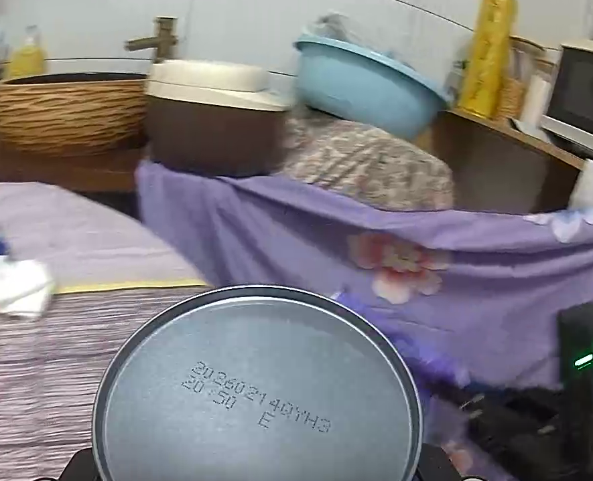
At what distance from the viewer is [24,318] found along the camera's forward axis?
0.27m

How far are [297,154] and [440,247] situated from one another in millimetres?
303

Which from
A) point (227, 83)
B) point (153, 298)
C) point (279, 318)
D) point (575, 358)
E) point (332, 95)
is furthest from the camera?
point (332, 95)

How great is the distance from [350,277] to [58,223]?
0.44 metres

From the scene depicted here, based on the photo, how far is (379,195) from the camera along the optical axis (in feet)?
2.35

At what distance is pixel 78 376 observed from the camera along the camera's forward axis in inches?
9.35

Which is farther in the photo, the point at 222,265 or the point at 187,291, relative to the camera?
the point at 222,265

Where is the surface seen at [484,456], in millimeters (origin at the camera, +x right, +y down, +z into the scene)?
(116, 123, 202)

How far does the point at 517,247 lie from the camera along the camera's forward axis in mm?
513

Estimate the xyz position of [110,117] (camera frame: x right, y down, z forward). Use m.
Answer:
(-0.316, -0.226, 0.646)

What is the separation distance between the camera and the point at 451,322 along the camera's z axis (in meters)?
0.61

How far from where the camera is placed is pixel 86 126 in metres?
0.63

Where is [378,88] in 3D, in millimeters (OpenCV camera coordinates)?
(155, -287, 726)

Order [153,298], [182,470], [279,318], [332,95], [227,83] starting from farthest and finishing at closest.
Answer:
[332,95] > [227,83] > [153,298] > [279,318] > [182,470]

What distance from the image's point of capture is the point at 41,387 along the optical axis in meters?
0.22

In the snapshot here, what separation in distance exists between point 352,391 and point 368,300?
0.58m

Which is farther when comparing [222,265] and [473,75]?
[473,75]

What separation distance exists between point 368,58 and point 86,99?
1.624 feet

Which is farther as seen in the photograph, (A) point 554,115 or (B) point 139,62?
(B) point 139,62

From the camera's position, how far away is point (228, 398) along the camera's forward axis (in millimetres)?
85

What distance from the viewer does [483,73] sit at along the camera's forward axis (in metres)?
0.92

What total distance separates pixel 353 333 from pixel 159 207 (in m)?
0.59

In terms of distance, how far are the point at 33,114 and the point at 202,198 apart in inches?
13.37
